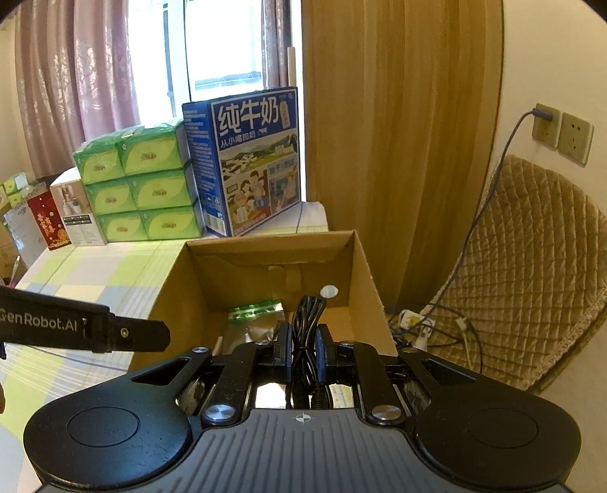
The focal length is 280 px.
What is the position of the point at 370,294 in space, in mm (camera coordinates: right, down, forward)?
(67, 32, 270)

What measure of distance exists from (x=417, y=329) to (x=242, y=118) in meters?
0.654

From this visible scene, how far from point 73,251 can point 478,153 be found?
1095 mm

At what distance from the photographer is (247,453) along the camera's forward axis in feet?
0.143

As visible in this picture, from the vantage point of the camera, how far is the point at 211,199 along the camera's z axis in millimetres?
521

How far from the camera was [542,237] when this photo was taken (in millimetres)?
407

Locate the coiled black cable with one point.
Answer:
[305, 334]

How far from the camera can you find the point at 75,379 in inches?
11.90

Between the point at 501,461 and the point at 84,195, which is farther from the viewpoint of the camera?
the point at 84,195

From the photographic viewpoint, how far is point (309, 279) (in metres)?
0.373

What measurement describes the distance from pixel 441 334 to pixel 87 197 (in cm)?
96.5

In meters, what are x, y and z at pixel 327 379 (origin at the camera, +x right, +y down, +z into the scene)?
(0.009, 0.040, 0.092)

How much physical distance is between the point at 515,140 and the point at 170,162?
2.532ft

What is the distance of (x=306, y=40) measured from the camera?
45.0 cm

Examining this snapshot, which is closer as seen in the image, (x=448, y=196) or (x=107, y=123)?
(x=448, y=196)

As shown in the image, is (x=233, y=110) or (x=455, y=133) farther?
(x=455, y=133)

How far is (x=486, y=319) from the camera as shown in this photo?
0.573m

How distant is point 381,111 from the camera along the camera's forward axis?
54.9 centimetres
